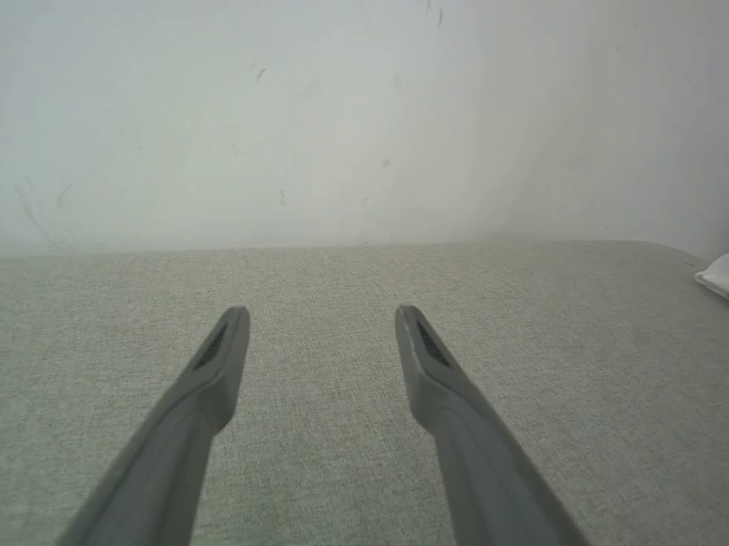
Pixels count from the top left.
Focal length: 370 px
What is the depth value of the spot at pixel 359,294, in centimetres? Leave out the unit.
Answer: 25.7
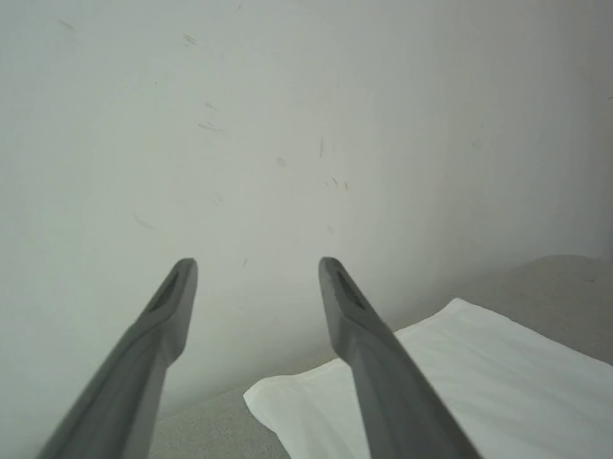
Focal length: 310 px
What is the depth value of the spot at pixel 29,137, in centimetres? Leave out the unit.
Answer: 29.8
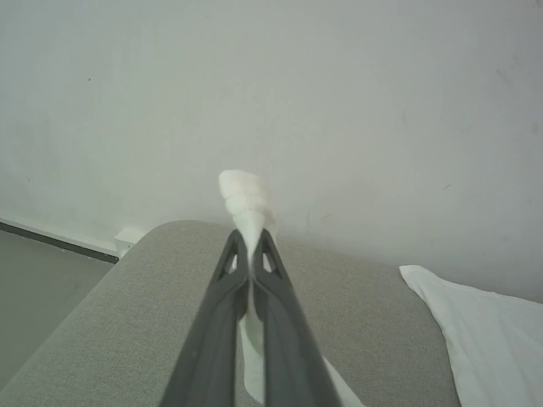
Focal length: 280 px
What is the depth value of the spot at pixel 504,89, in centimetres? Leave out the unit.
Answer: 41.9
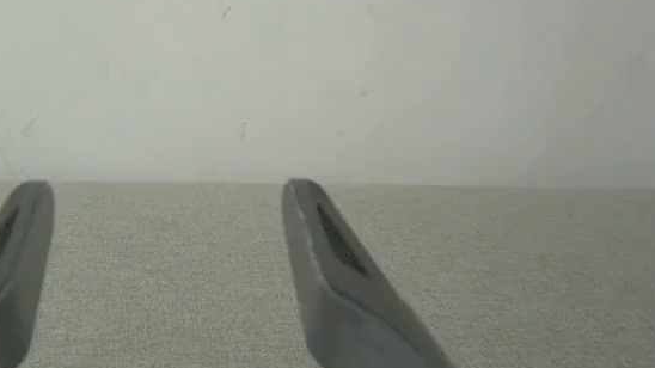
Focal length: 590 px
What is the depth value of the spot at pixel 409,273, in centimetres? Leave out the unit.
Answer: 39.5
